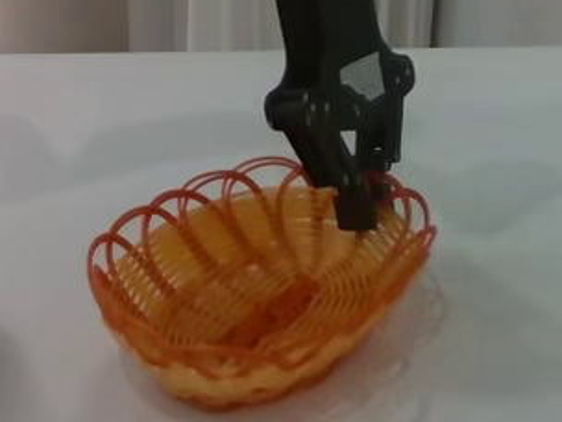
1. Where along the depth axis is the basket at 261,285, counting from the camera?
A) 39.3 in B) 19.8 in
B
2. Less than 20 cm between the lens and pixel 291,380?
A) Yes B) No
B
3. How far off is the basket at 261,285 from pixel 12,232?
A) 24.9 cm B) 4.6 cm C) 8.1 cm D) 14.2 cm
D
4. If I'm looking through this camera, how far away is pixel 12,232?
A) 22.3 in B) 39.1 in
A
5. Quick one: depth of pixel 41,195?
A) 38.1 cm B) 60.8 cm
B
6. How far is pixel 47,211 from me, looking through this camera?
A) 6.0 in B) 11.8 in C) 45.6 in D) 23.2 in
D
